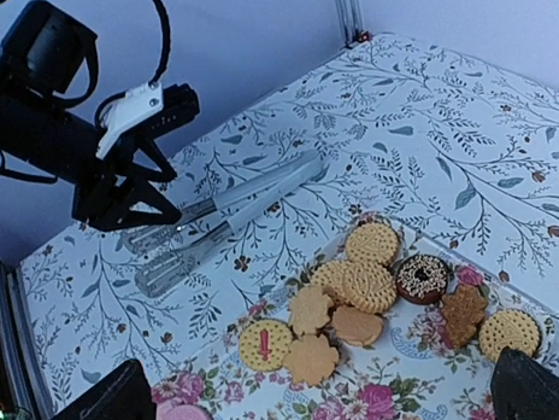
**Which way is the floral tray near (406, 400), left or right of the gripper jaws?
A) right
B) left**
A

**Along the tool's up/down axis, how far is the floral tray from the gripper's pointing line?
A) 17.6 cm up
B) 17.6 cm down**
B

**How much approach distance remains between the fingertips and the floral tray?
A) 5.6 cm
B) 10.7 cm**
B

